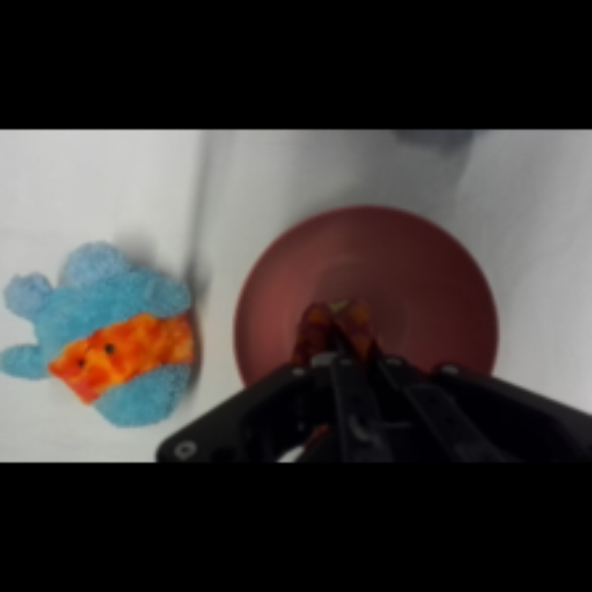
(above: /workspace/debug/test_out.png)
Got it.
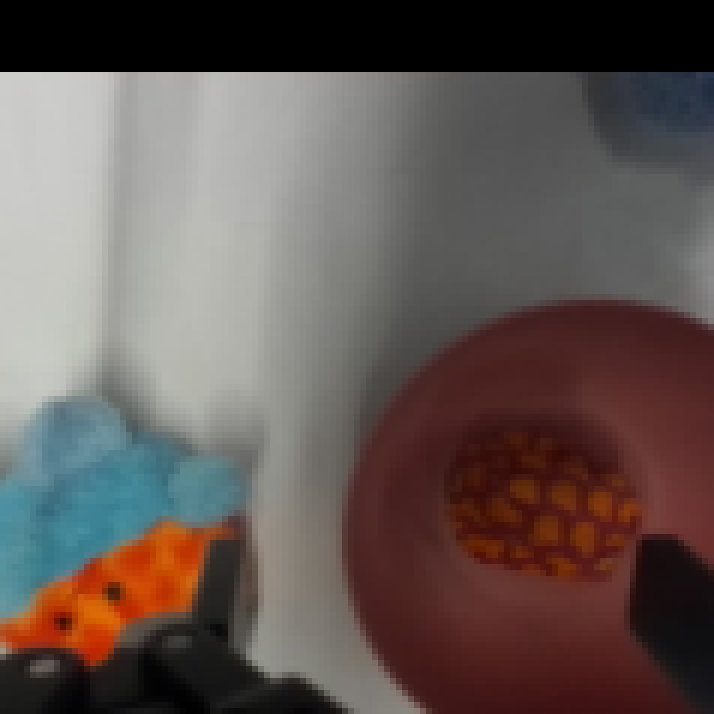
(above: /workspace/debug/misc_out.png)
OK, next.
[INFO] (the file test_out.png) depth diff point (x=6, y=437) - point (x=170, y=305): 8.3cm
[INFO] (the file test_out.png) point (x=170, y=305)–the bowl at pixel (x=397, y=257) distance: 17.6cm
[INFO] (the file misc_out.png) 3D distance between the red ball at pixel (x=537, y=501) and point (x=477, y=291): 9.5cm
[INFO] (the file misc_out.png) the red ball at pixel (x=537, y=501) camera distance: 30.6cm
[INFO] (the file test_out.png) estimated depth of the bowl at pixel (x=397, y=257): 25.0cm
